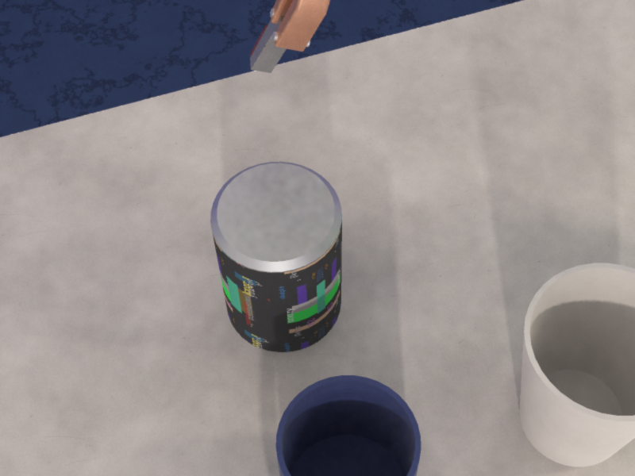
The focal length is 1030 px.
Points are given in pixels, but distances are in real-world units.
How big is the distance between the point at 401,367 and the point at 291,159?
0.18 m

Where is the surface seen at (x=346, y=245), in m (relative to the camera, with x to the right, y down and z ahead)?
(0.019, 0.005, 0.692)

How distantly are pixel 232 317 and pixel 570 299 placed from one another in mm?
205

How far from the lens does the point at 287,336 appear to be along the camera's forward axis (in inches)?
24.69

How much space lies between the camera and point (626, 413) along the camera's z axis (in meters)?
0.61

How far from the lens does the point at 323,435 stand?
2.005 ft

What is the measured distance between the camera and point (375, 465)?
607mm

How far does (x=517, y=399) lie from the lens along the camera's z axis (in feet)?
2.07

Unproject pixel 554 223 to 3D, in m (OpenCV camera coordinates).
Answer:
(0.161, -0.010, 0.698)

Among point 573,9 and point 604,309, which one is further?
point 573,9

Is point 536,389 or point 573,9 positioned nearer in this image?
point 536,389

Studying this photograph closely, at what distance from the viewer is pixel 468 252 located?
68.7 centimetres

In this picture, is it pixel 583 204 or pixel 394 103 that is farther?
pixel 394 103

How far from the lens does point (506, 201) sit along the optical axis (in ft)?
2.33

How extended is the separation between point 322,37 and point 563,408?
1.48m

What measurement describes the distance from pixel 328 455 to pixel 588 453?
15.0 centimetres

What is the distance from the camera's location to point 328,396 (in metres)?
0.56
